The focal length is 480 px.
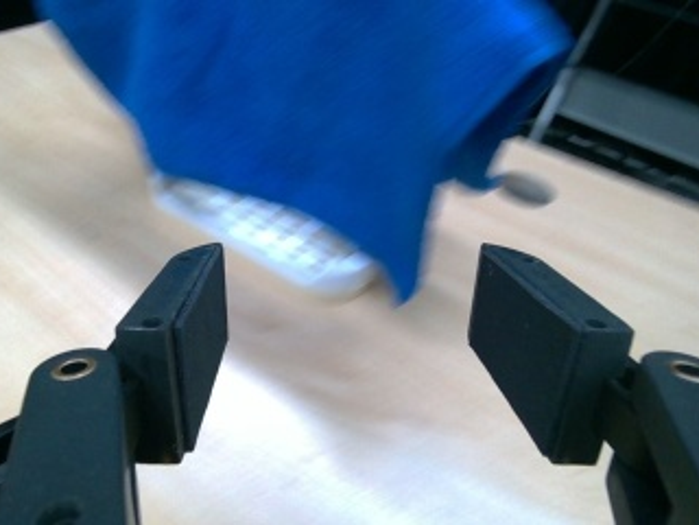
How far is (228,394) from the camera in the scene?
0.232 m

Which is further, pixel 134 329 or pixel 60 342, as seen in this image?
pixel 60 342

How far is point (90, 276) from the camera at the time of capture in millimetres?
270

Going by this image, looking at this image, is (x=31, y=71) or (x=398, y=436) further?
(x=31, y=71)

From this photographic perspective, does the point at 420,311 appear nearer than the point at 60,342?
No

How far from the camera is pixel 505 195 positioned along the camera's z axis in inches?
15.93

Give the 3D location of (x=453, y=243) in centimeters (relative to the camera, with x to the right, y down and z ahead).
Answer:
(7.3, -1.3, 34.7)

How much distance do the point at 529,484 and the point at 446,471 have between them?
3.9cm

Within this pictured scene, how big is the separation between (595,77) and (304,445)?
159.7 centimetres

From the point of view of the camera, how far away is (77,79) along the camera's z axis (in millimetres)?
436

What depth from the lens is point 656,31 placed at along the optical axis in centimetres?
160.9

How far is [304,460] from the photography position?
0.216 metres

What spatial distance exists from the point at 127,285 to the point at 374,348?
5.83 inches

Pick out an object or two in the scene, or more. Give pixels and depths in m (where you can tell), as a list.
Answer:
- white container (287,248): 0.294 m
- blue cloth (309,108)

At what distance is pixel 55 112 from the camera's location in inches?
15.36

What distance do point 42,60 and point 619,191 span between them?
56.7cm

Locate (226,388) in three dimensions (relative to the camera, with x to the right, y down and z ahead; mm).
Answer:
(-62, 63, 235)

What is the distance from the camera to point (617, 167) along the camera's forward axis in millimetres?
1865
